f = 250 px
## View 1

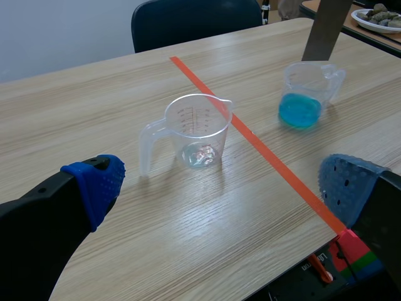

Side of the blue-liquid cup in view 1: right.
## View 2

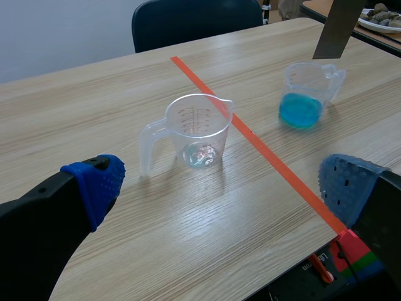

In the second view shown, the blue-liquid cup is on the right.
